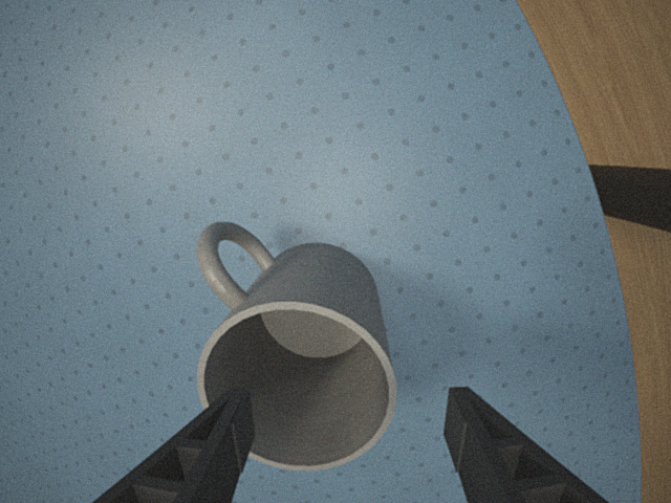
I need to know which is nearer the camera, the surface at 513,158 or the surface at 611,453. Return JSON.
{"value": "surface at 513,158"}
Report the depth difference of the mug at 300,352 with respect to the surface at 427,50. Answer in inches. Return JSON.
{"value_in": 1.6}
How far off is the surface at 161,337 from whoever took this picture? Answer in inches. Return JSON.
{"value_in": 10.9}
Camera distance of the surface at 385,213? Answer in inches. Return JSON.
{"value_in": 9.9}
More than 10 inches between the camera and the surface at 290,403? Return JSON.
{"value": false}
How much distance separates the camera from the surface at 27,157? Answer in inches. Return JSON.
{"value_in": 9.9}
